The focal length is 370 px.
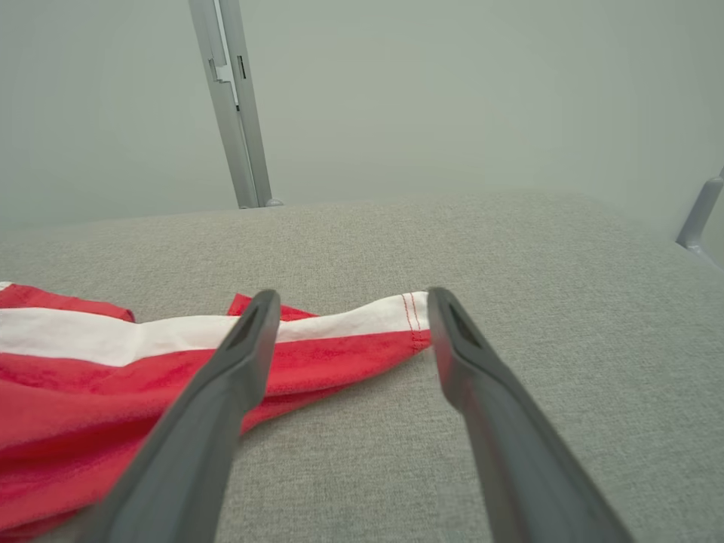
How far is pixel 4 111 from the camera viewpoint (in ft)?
1.933

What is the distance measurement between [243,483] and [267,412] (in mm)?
33

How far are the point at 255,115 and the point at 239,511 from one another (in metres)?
0.643

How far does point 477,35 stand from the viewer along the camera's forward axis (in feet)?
2.030

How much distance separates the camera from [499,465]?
0.065 metres

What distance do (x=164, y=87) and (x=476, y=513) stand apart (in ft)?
2.356

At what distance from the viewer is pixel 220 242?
1.170 feet

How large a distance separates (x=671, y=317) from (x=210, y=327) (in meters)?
0.309

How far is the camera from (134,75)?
587mm

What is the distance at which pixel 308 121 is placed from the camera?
0.673 meters

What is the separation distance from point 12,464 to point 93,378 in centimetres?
4.9

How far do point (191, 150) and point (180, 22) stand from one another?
0.203 m

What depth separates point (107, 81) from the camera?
23.12 inches

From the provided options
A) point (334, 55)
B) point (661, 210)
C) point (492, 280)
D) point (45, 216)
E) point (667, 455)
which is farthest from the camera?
point (661, 210)

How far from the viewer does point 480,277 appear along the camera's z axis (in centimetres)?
30.2

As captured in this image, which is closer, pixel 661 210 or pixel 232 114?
pixel 232 114

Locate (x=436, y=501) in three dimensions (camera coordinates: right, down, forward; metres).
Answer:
(0.034, 0.105, 0.170)

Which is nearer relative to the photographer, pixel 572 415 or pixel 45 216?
pixel 572 415

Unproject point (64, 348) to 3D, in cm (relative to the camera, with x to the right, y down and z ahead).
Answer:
(-17.0, 4.4, 20.0)

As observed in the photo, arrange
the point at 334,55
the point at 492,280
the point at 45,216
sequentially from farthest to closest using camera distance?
the point at 45,216, the point at 334,55, the point at 492,280

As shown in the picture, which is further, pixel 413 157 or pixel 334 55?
pixel 413 157

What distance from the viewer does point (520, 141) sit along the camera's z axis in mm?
726

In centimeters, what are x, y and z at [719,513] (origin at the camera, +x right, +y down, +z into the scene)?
(16.1, 10.8, 16.6)
